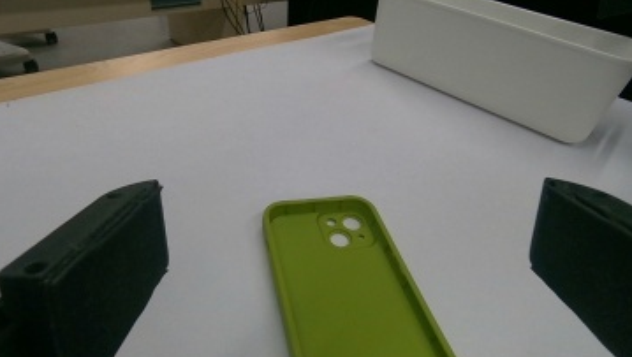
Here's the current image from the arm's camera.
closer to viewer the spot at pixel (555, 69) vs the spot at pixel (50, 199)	spot at pixel (50, 199)
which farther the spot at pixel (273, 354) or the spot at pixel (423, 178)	spot at pixel (423, 178)
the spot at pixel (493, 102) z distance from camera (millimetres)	416
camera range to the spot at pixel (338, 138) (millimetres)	345
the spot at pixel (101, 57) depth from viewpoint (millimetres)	1773
